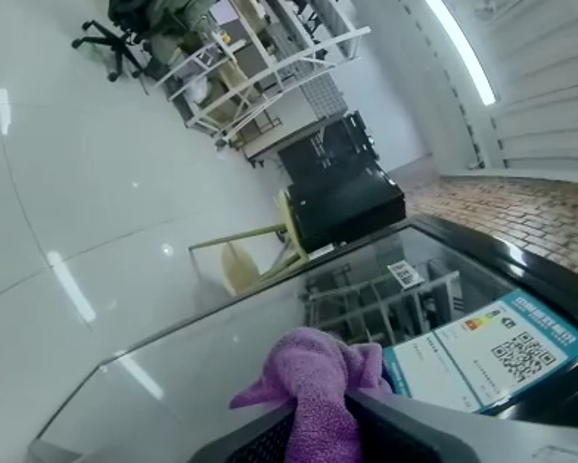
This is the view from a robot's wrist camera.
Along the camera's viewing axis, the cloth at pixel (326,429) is 7 centimeters out.
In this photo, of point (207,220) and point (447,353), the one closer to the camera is point (447,353).
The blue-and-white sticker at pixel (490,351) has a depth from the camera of 9 centimeters.
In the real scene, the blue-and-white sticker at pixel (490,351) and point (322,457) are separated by 11 centimeters, point to point.
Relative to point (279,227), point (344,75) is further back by 222 centimeters.
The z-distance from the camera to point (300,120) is 342 centimeters.
